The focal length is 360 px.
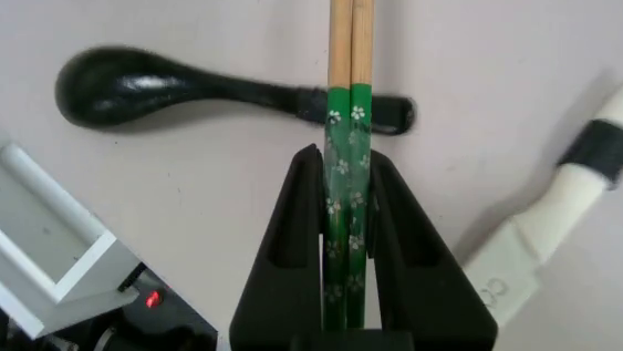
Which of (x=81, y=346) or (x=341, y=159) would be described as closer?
(x=341, y=159)

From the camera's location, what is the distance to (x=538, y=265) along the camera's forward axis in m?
0.152

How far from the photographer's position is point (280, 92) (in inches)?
6.14

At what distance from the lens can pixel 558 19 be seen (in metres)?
0.184

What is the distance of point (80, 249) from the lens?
0.533m

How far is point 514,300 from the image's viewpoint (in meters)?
0.149

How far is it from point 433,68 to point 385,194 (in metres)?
0.104

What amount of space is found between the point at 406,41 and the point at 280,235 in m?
0.134

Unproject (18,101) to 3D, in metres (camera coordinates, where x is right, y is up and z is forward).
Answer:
(-0.142, 0.036, 0.172)

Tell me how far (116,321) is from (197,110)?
0.704 m

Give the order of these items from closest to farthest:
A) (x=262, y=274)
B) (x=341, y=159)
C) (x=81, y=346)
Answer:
(x=262, y=274) → (x=341, y=159) → (x=81, y=346)

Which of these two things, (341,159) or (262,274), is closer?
(262,274)

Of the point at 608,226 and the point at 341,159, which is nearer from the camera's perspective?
the point at 341,159

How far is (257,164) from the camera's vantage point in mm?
168

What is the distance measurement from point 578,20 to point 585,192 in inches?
3.75

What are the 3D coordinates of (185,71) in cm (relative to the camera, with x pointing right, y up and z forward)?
(-5.3, 4.3, 15.0)

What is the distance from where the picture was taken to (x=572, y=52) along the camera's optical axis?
18.0cm

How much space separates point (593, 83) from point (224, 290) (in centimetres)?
20.6

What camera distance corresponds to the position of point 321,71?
17.6 centimetres

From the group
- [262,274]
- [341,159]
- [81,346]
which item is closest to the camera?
[262,274]

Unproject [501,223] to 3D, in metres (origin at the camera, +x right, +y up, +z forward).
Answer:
(0.085, -0.021, 0.159)

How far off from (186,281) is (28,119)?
110 millimetres

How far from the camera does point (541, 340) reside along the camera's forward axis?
15.5cm
